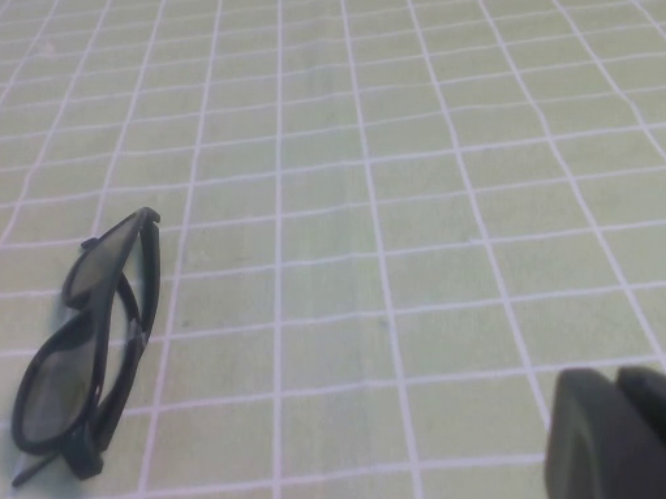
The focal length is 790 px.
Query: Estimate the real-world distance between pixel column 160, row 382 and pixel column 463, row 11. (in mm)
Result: Roughly 377 millimetres.
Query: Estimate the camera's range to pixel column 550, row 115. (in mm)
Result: Roughly 461 millimetres.
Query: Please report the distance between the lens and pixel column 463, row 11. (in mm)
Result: Roughly 582 millimetres.
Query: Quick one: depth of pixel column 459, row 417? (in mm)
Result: Roughly 301 millimetres.
